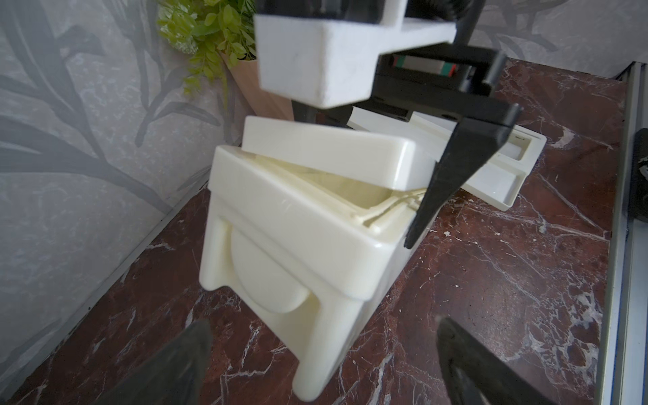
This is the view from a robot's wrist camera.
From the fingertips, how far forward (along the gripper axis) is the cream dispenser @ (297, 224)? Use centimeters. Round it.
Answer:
I'd say 1 centimeter.
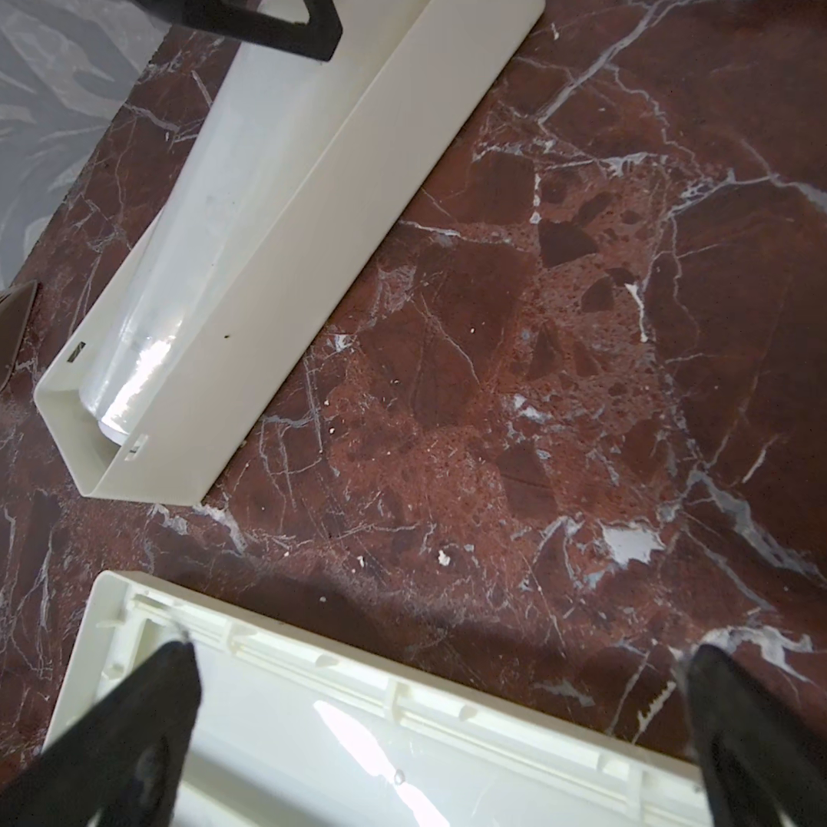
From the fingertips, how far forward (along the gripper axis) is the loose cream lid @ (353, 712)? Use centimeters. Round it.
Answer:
I'd say 7 centimeters.
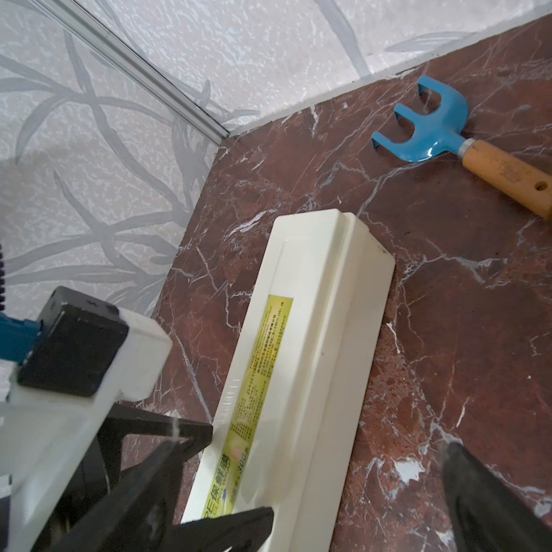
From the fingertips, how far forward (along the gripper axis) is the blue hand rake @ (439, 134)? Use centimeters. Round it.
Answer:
I'd say 24 centimeters.
